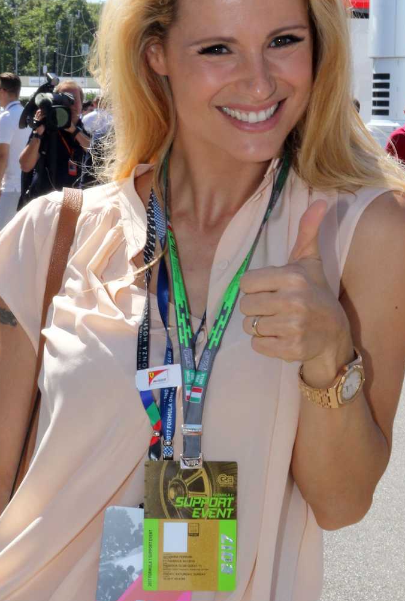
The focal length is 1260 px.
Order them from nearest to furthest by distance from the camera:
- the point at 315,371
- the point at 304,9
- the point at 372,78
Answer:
the point at 315,371
the point at 304,9
the point at 372,78

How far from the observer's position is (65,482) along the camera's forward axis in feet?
6.14

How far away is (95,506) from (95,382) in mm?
183

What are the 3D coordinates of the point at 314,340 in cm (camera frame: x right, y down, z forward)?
(15, 5, 169)

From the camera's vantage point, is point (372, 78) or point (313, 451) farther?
point (372, 78)

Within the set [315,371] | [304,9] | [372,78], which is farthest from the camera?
[372,78]

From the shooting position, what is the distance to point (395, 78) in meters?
30.9

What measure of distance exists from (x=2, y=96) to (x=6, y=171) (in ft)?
3.35

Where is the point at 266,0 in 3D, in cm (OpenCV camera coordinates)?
(10, -48, 203)

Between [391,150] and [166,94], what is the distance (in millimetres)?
10880

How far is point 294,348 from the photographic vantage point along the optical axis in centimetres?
168

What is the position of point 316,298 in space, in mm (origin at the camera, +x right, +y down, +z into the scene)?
(151, -3, 1680)

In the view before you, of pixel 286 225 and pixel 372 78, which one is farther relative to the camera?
pixel 372 78

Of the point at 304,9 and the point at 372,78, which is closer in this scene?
the point at 304,9

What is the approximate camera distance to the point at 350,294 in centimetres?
188

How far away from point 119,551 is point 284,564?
0.84 ft

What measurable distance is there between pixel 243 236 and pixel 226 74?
27cm

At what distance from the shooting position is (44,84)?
10.6 meters

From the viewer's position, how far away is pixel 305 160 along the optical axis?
80.2 inches

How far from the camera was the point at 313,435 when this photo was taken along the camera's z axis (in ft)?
5.90

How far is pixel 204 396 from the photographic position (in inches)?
71.6

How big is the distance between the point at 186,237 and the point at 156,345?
0.83ft

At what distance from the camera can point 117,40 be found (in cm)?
228
